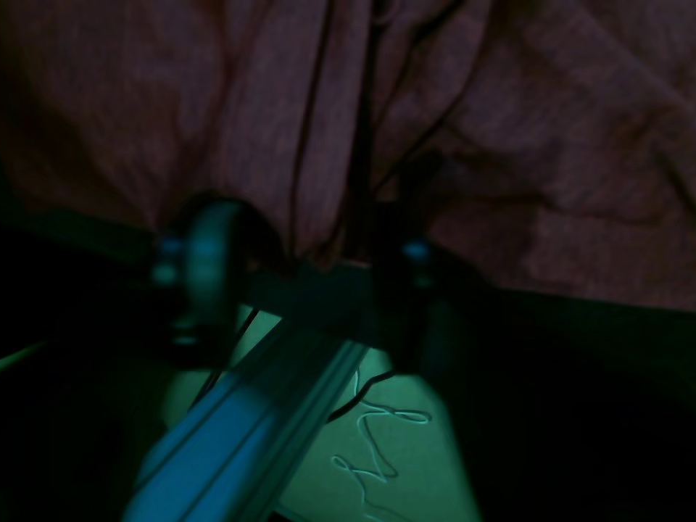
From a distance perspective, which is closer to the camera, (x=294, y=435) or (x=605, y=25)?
(x=605, y=25)

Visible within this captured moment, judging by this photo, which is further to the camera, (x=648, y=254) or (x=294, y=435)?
(x=294, y=435)

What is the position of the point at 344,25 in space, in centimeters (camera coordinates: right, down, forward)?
(-0.1, -6.3, 10.7)

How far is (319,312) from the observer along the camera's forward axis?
0.187 meters

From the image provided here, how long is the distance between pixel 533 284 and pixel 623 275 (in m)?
0.028

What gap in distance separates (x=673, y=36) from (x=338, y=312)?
0.458ft

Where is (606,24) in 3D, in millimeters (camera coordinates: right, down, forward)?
(66, -61, 110)

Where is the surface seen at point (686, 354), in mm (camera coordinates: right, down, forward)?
(108, 30, 138)

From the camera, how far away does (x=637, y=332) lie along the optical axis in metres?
0.140

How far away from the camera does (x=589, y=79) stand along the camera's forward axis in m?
0.110

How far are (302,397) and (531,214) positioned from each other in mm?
192

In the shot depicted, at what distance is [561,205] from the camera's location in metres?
0.123

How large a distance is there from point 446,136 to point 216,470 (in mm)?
202

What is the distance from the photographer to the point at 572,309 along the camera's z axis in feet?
0.446

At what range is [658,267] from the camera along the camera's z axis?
129 mm

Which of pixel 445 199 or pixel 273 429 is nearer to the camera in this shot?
pixel 445 199

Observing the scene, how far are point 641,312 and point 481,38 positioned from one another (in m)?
0.099

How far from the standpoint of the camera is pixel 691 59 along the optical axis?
10.9 centimetres

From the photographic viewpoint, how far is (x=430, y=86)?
0.112 metres

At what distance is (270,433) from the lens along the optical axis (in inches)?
9.19

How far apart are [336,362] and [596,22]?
24.5 cm
